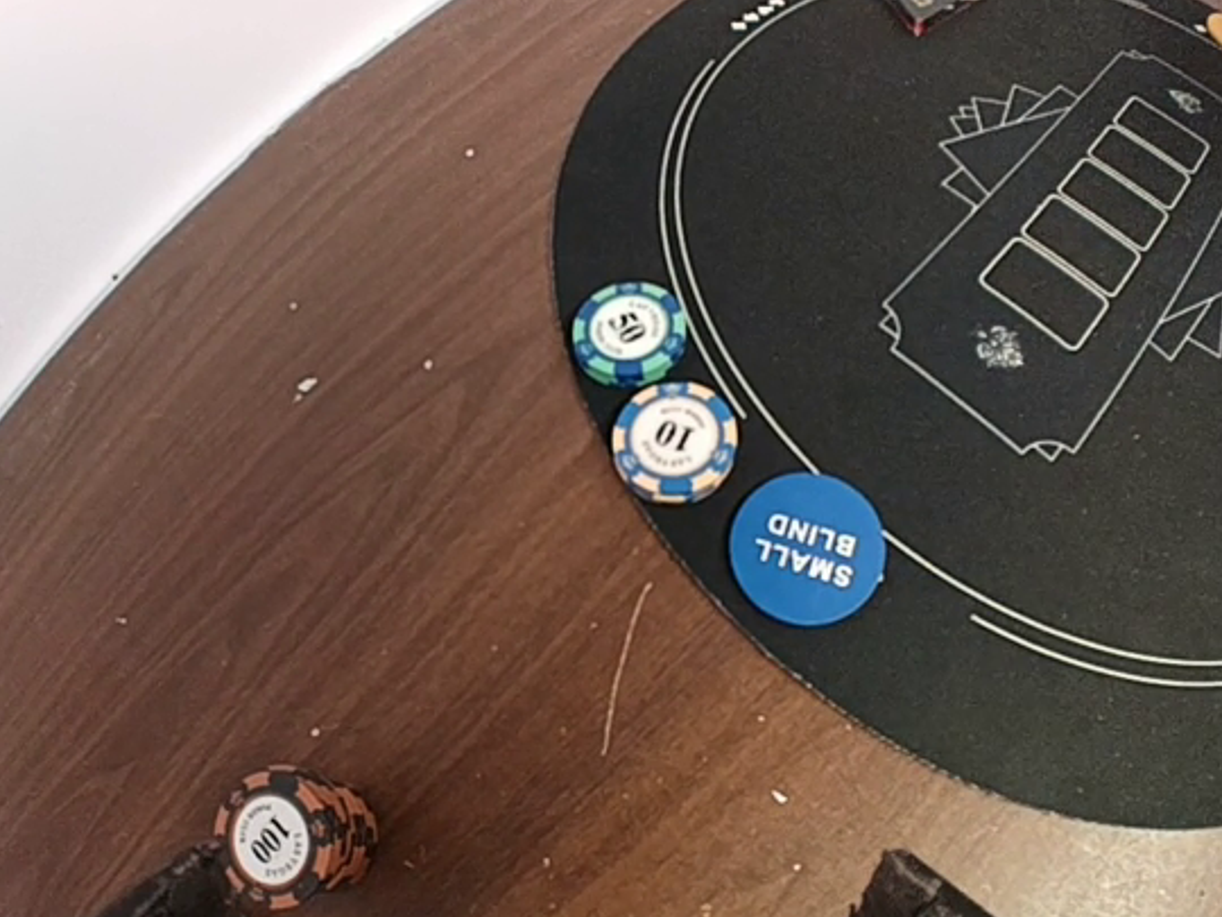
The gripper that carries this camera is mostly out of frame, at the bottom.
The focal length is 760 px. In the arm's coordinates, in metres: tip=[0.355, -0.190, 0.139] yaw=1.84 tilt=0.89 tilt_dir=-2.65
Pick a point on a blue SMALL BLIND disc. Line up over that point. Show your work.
Blue SMALL BLIND disc: at (806, 549)
Going straight down, the gripper lands at: (656, 871)
Error right in the image ≈ 0.051 m
Error up in the image ≈ 0.093 m
Image right, in the arm's axes = (cos(yaw), sin(yaw)) = (cos(1.84), sin(1.84)) = (-0.266, 0.964)
Image up, in the arm's axes = (-sin(yaw), cos(yaw)) = (-0.964, -0.266)
Move = error right × image right + error up × image up = 0.051 × (-0.266, 0.964) + 0.093 × (-0.964, -0.266) = (-0.103, 0.024) m
New position = tip + move = (0.355, -0.190) + (-0.103, 0.024) = (0.252, -0.166) m
Distance to move = √((-0.103)² + 0.024²) = 0.106 m
Lined up before moving (within 0.02 m)? 0.106 ≥ 0.02, so no
